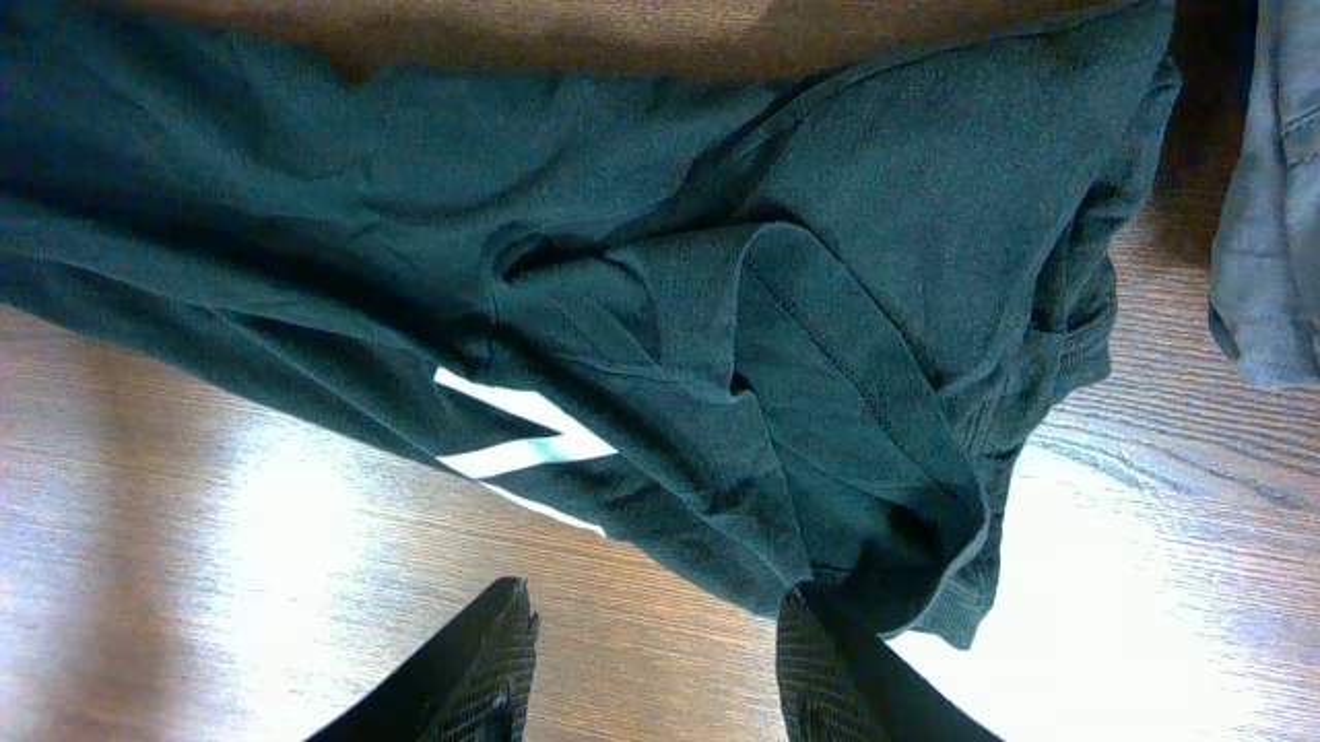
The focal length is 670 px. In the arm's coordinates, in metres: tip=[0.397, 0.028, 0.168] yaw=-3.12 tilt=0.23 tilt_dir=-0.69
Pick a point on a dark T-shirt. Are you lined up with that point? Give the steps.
Dark T-shirt: pixel (712, 308)
Where the gripper would land: (722, 375)
Error right in the picture ~ -0.004 m
Error up in the picture ~ 0.021 m
Picture right, in the arm's axes = (cos(yaw), sin(yaw)) = (cos(-3.12), sin(-3.12)) = (-1.000, -0.022)
Picture up, in the arm's axes = (-sin(yaw), cos(yaw)) = (0.022, -1.000)
Move = error right * picture right + error up * picture up = -0.004 * (-1.000, -0.022) + 0.021 * (0.022, -1.000) = (0.004, -0.021) m
New position = tip + move = (0.397, 0.028) + (0.004, -0.021) = (0.401, 0.007) m
Length of the move = sqrt(0.004**2 + (-0.021)**2) = 0.021 m
Lined up (within 0.02 m)? 0.021 >= 0.02, so no
